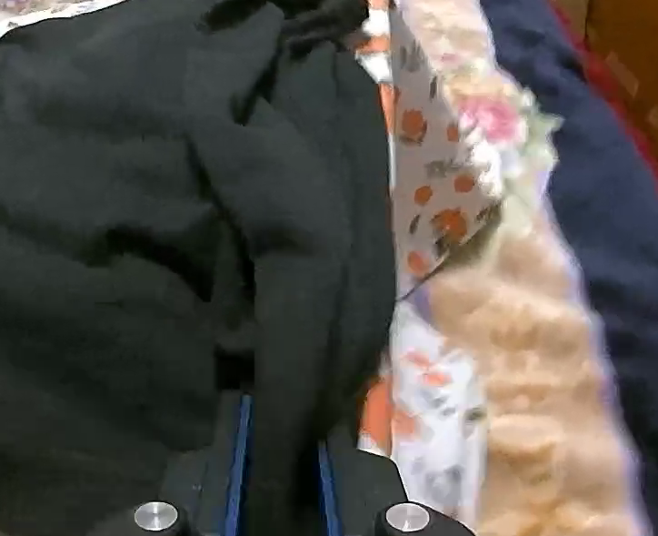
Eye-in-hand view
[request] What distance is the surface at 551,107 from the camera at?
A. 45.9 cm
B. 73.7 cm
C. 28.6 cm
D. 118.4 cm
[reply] B
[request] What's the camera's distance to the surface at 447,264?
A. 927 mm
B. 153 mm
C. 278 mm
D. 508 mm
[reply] D
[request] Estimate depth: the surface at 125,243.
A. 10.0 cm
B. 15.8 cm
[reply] B
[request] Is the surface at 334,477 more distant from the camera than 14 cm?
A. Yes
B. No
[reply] B
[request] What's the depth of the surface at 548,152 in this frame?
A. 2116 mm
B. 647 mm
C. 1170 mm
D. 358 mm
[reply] B
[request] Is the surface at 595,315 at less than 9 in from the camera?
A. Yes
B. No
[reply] B
